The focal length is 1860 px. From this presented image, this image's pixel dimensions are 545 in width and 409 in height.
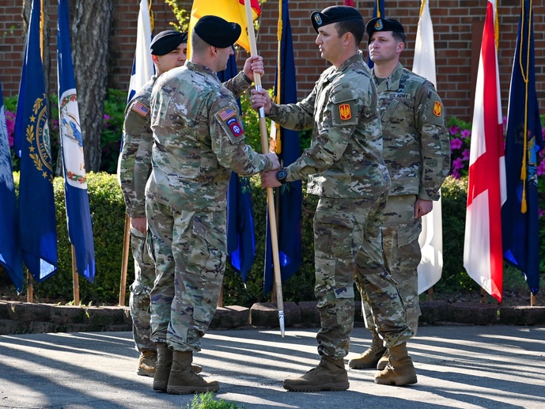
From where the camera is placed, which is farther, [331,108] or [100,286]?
[100,286]

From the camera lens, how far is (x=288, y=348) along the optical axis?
13178 mm

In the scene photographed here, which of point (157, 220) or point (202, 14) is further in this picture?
point (202, 14)

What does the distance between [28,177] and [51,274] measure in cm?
86

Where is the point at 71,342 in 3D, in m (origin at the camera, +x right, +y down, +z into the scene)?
(-1.46, 1.01, 13.50)

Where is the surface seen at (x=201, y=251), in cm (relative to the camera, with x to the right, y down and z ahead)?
(-39, 26, 1006)

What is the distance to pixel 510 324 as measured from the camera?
15.0m

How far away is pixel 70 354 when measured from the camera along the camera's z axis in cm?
1259

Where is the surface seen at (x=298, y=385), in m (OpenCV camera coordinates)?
(0.15, 1.02, 10.44)

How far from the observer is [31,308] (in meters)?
14.8

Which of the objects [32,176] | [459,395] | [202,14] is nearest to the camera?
[459,395]

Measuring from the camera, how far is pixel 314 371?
10.5m

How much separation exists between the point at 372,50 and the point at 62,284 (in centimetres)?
539

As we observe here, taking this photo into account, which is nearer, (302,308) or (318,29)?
(318,29)

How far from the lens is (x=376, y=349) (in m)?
12.0

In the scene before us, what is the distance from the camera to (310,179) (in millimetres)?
10735

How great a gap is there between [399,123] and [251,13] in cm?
125

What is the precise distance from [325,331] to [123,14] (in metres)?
13.0

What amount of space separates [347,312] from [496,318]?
483 cm

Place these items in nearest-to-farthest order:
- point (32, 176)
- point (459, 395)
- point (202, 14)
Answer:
point (459, 395) → point (202, 14) → point (32, 176)

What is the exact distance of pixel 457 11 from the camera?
21719mm

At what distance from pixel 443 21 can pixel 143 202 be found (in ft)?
36.7

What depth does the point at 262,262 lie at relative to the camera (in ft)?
51.1
